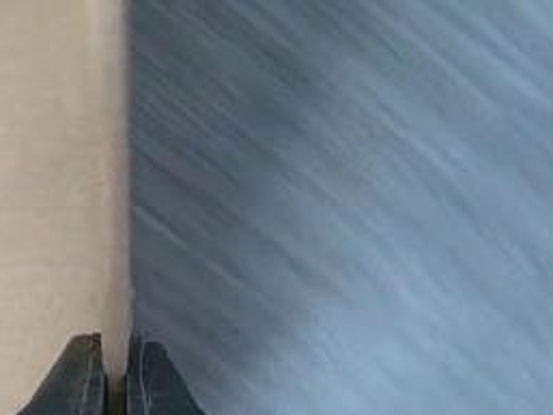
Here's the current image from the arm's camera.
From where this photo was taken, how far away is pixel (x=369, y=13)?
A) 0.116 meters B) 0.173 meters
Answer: B
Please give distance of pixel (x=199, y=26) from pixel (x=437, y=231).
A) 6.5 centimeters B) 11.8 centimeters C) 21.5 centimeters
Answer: A
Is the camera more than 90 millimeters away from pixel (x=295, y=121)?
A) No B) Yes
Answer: B
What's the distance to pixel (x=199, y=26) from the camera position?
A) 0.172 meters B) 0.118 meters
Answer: A
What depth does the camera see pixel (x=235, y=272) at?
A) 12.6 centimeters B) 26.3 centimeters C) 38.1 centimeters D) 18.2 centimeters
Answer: D
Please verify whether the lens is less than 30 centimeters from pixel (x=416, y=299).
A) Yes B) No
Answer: A
